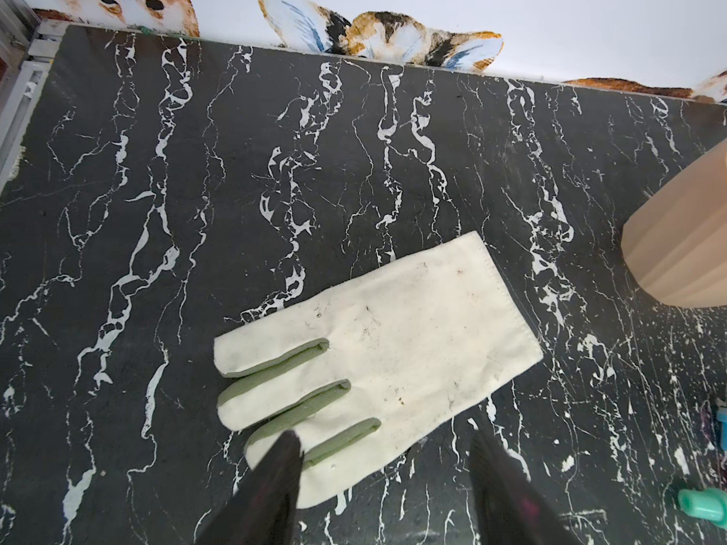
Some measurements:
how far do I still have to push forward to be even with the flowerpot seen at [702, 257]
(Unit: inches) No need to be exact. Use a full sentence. The axial distance from the jaws to the flowerpot seen at [702, 257] is 7 inches.
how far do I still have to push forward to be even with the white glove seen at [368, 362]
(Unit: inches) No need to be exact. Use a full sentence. The axial distance from the jaws to the white glove seen at [368, 362] is 6 inches.
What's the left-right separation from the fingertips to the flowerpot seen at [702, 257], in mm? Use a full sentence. Measured sideways from the fingers, the position of the flowerpot seen at [702, 257] is 260 millimeters to the right.
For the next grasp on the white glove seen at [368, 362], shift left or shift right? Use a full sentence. Relative to the gripper, the white glove seen at [368, 362] is on the left.
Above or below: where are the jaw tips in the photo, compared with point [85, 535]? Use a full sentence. In the photo, the jaw tips are above point [85, 535].
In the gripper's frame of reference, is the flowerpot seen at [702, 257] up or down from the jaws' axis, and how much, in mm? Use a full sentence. For the arm to point straight at the flowerpot seen at [702, 257], its up/down shift in the end effector's frame is 29 millimeters down.
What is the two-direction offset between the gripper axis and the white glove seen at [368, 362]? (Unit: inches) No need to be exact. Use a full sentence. To line the gripper up with the white glove seen at [368, 362] in its own frame, it should move 1 inch to the left and 4 inches down.
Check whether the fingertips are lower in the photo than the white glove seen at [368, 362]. Yes.
